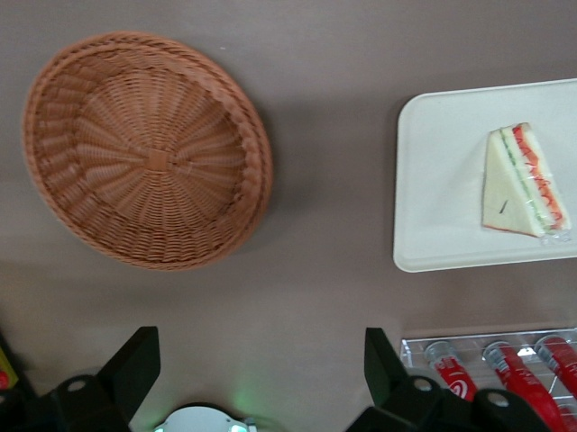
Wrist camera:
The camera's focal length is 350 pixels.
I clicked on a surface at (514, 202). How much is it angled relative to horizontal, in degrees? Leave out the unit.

89

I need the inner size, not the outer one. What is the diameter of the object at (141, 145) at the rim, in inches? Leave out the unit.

11

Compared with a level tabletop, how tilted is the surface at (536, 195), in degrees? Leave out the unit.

49

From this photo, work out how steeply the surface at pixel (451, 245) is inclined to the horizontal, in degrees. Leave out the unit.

1

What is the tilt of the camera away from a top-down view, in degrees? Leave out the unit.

26

